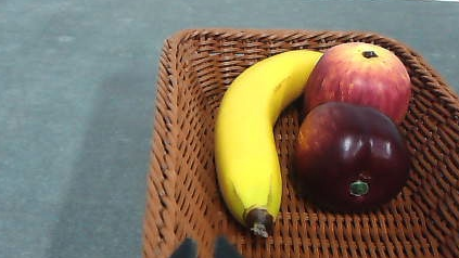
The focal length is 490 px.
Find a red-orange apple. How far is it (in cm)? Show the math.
Pixel: (358, 77)
Edge pixels: (310, 74), (411, 86)
Apparent span = sqrt((411 - 310)^2 + (86 - 74)^2) = 102 px
True span ≈ 6.5 cm
Distance = focal length * true span / apparent span = 490 * 6.5 / 102 = 31.2 cm
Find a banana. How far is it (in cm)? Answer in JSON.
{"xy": [253, 134], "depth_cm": 29.1}
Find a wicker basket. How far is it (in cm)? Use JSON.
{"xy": [176, 154], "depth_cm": 25.5}
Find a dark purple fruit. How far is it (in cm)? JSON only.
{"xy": [352, 154], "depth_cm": 26.8}
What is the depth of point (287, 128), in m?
0.366
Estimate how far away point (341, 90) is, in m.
0.313
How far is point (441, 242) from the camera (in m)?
0.277
